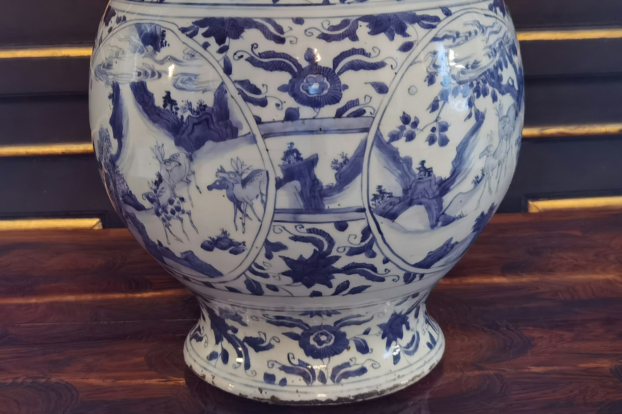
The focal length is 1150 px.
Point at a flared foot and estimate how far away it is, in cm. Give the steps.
Location: (314, 348)
Edge pixels: (185, 353), (444, 345)
Apparent size = √((444 − 185)² + (353 − 345)²) = 259 px
Physical size ≈ 18.9 cm
Depth = focal length × physical size ÷ apparent size = 1150 × 18.9 ÷ 259 = 83.9 cm
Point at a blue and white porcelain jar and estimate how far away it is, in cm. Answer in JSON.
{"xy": [308, 111], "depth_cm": 73.4}
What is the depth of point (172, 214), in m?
0.780
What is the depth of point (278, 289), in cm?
79.0
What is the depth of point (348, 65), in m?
0.735
